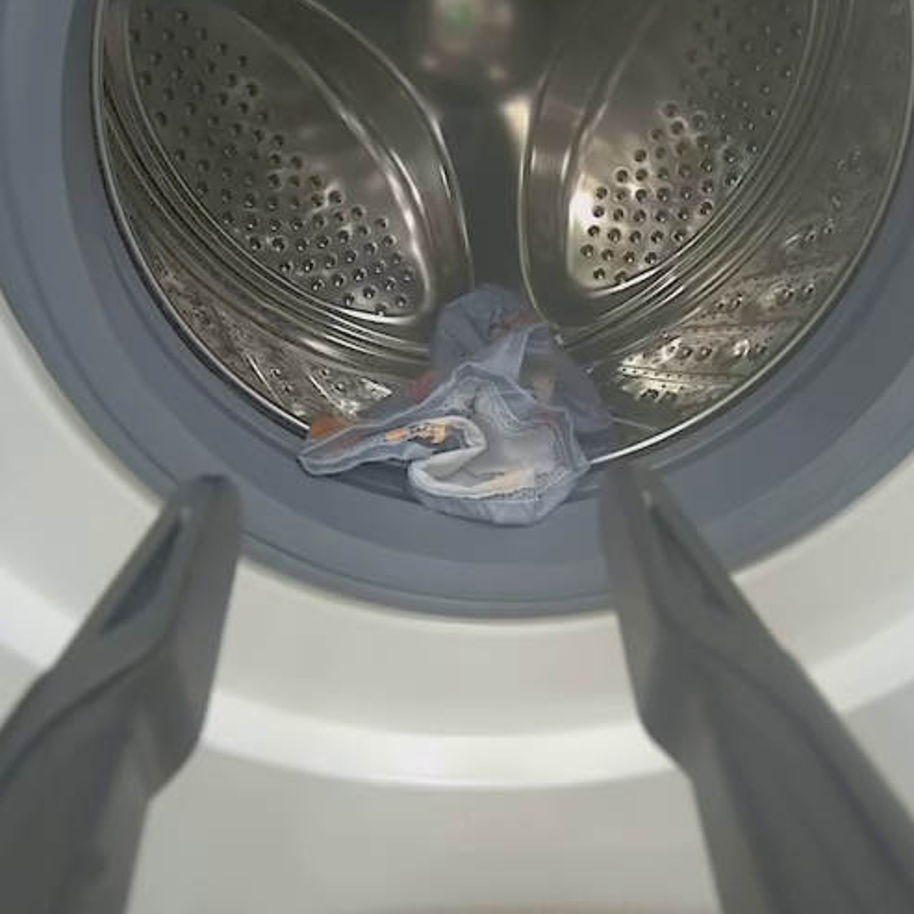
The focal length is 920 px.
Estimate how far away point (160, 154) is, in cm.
56.0
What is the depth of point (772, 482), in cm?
32.7
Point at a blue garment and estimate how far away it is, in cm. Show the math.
Position in the image: (482, 429)
Opposite edges: (416, 385), (545, 514)
Apparent span = √((545 − 416)² + (514 − 385)²) = 182 px
Real span ≈ 7.4 cm
Depth = focal length × real span / apparent span = 920 × 7.4 / 182 = 37.4 cm
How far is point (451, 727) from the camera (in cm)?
37.1
